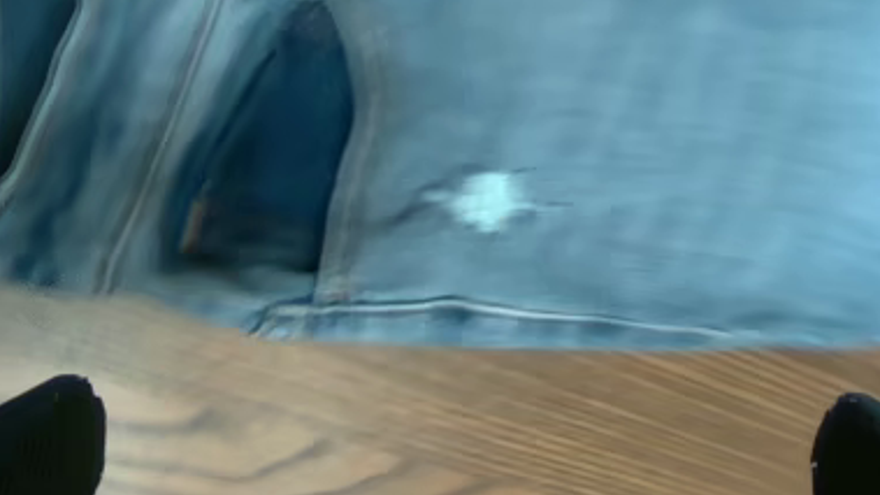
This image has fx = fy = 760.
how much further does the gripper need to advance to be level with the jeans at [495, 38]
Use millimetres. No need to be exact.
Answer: ~149 mm
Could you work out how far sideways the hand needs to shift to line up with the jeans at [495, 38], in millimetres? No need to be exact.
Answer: 10 mm to the right
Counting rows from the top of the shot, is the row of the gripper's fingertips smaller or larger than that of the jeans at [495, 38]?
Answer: larger
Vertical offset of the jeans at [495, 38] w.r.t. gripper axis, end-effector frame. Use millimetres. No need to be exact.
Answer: 3 mm up
